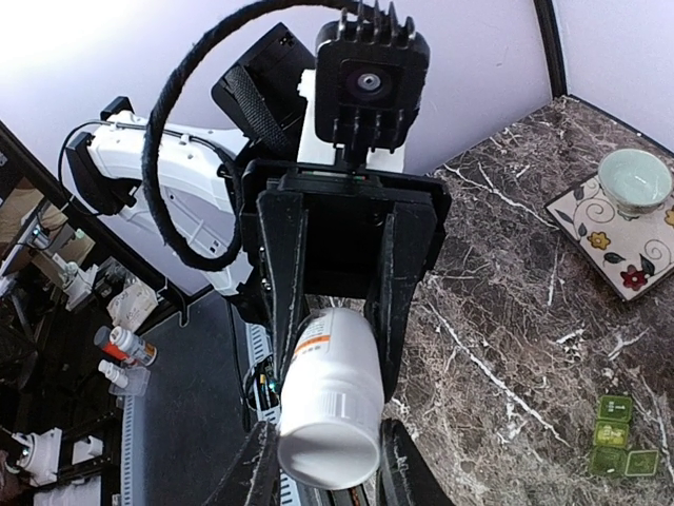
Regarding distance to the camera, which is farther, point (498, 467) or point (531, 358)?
point (531, 358)

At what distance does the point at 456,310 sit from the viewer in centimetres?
48.1

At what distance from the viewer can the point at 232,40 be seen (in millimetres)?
501

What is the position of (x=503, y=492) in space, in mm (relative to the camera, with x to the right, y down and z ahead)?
(195, 263, 305)

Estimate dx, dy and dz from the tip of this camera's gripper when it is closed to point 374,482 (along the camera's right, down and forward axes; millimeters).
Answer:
(58, 230, 289)

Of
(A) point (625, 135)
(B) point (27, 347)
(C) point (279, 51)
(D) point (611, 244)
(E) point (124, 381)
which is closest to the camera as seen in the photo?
(C) point (279, 51)

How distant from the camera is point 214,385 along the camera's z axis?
23.66 inches

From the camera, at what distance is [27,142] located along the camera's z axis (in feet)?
1.578

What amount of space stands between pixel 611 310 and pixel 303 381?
456 mm

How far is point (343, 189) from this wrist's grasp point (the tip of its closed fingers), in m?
0.101

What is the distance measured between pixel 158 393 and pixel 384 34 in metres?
0.761

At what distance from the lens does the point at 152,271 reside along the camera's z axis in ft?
2.362

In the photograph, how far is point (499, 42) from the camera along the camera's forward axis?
0.588m

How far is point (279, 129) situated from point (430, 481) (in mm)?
206

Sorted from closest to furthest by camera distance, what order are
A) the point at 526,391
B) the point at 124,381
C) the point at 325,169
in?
the point at 325,169 < the point at 526,391 < the point at 124,381

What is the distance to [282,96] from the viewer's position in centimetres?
20.2

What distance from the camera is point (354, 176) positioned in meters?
0.164

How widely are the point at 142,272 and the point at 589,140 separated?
93.4 centimetres

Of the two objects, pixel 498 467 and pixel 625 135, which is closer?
pixel 498 467

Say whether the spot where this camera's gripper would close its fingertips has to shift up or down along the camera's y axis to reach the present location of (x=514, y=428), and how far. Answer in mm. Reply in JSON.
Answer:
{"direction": "down", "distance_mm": 149}

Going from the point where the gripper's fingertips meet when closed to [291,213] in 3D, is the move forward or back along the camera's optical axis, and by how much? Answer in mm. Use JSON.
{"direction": "forward", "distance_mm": 51}

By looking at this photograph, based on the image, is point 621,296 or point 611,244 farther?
point 611,244

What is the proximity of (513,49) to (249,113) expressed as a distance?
0.669m

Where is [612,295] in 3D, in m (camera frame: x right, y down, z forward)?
(0.374, 0.055, 0.370)

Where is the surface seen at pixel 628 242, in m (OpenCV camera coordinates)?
(0.422, -0.015, 0.384)

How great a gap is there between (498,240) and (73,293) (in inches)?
52.19

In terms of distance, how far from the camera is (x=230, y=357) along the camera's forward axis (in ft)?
2.049
